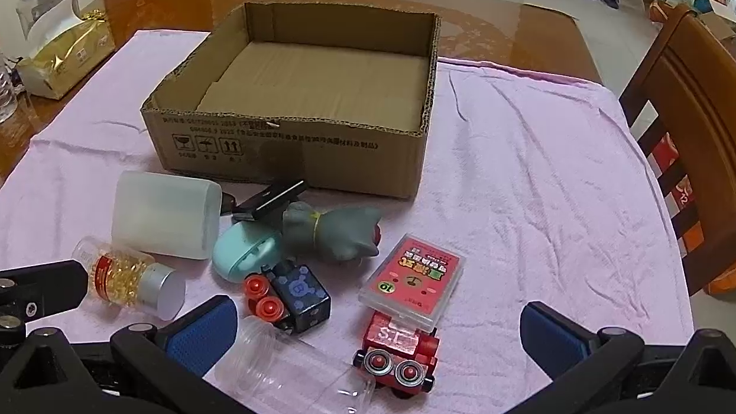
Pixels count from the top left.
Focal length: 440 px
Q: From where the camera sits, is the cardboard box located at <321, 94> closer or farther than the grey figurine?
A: farther
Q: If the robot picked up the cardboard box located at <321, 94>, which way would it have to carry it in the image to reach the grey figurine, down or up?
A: down
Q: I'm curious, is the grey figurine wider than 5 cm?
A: Nope
